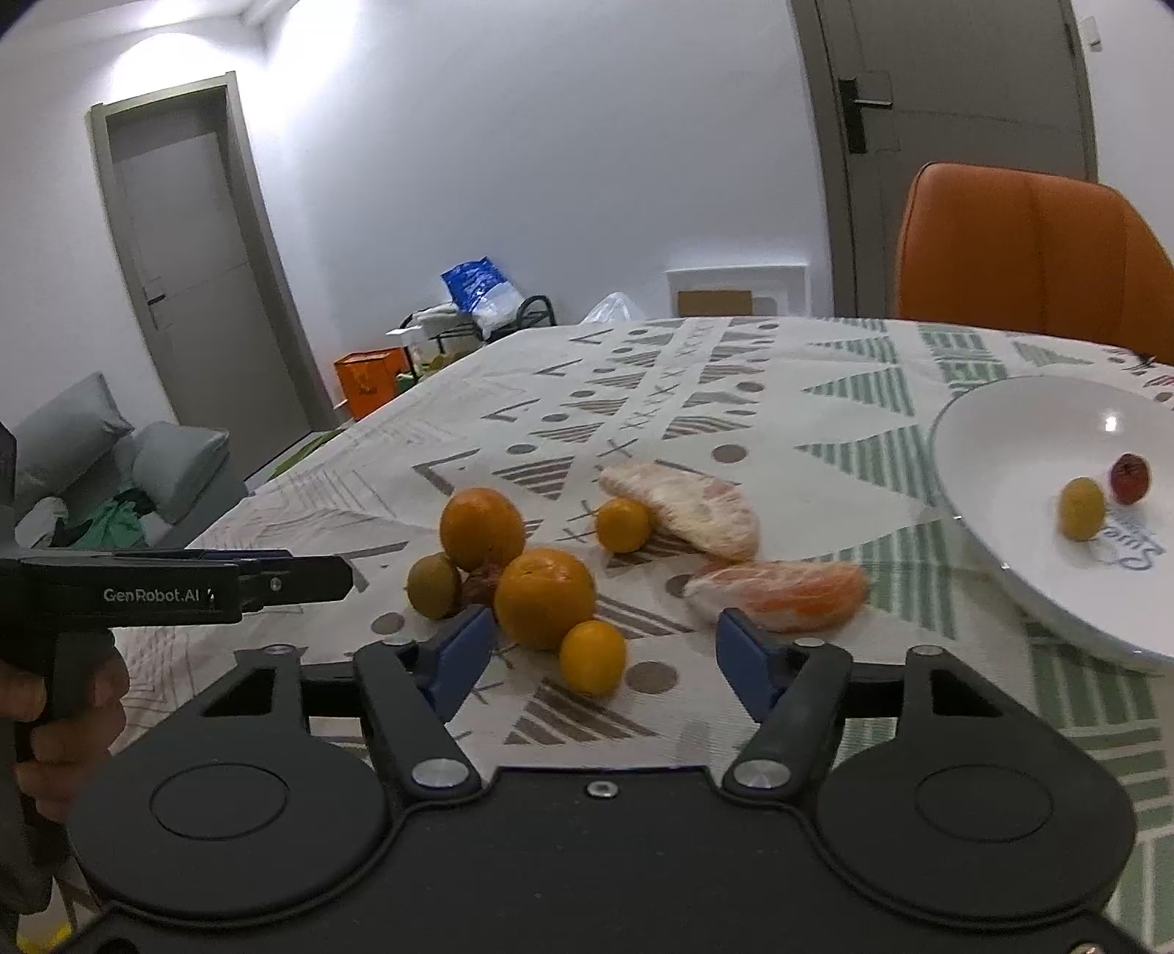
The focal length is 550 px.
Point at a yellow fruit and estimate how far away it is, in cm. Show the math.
Pixel: (593, 657)
Edges: (592, 620), (592, 696)
Size in the image = 696 - 620 = 76 px
Actual size: about 2.6 cm
Depth = focal length * actual size / size in the image = 550 * 2.6 / 76 = 18.8 cm
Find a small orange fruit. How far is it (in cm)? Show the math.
Pixel: (544, 594)
Edges: (503, 632), (581, 563)
Size in the image = sqrt((581 - 503)^2 + (632 - 563)^2) = 104 px
Actual size: about 3.9 cm
Depth = focal length * actual size / size in the image = 550 * 3.9 / 104 = 20.6 cm
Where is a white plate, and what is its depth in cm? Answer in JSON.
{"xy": [1004, 448], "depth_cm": 21.6}
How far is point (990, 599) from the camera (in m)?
0.17
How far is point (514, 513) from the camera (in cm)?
24.4
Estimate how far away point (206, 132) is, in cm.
169.2
